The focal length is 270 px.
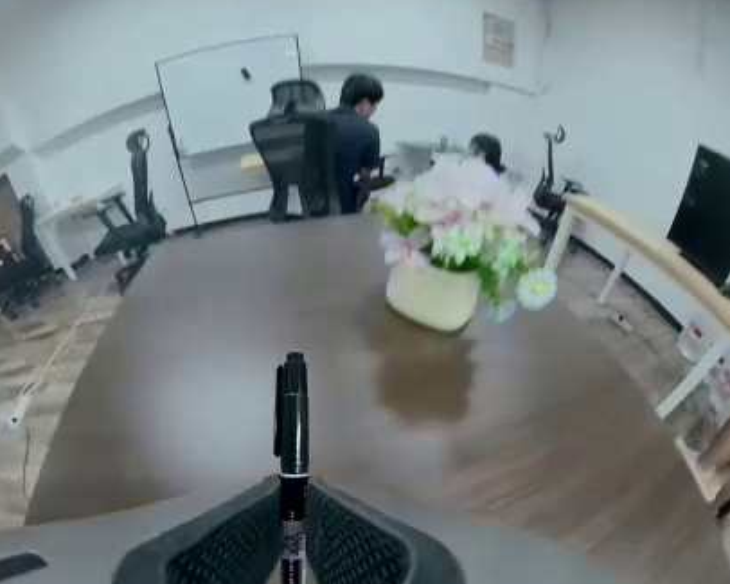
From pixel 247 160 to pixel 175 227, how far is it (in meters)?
1.281

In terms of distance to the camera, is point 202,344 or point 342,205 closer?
point 202,344

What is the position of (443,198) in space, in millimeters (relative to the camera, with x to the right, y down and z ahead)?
(84, -100, 296)

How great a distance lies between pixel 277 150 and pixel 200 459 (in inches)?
63.01

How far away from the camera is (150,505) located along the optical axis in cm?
14.7

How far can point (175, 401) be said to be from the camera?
0.249 metres

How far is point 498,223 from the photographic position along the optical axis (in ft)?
0.964

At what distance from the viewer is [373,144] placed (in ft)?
5.002

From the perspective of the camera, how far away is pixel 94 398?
230 millimetres

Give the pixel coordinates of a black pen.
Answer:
(293,489)

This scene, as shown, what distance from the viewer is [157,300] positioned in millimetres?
414

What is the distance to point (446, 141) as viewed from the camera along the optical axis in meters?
2.628

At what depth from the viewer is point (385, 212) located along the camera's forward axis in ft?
1.226

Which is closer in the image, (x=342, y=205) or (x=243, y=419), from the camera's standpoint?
(x=243, y=419)

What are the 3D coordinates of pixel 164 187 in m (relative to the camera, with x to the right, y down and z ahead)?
(-1.972, -1.186, 2.305)

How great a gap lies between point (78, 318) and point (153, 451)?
2.455 m

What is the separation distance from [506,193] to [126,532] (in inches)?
20.73

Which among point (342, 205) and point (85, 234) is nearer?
point (342, 205)
